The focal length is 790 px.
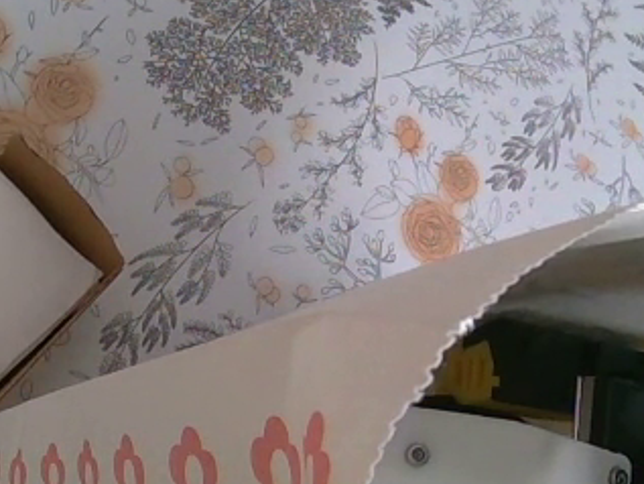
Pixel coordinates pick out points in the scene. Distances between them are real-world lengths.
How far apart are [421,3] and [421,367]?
0.426 meters

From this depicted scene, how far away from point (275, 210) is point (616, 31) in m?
0.313

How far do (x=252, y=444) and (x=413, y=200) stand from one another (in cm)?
33.9

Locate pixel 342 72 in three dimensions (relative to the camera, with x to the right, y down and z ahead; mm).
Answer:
(10, -91, 433)

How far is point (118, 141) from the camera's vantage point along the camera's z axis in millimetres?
359

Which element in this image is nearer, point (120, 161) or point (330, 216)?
point (120, 161)

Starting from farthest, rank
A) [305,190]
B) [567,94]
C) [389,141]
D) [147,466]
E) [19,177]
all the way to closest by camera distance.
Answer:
[567,94] → [389,141] → [305,190] → [19,177] → [147,466]

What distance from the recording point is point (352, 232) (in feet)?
1.345

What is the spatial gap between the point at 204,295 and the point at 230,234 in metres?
0.033

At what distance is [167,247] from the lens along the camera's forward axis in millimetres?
358

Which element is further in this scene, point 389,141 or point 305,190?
point 389,141

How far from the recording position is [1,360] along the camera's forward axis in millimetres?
269

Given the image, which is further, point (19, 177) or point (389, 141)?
point (389, 141)

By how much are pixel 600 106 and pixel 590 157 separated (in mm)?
41

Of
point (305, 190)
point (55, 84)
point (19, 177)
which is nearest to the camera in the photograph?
point (19, 177)

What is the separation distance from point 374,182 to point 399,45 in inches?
3.45

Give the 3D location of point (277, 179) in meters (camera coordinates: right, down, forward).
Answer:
(-0.023, -0.030, 0.396)

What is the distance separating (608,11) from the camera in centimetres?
56.3

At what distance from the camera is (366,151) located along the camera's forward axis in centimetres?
42.9

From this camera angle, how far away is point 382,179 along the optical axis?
1.406 feet

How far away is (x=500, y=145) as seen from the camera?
47.9cm

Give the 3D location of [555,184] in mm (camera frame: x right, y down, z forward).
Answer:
(143, -35, 494)

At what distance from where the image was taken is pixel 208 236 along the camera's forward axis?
369 millimetres
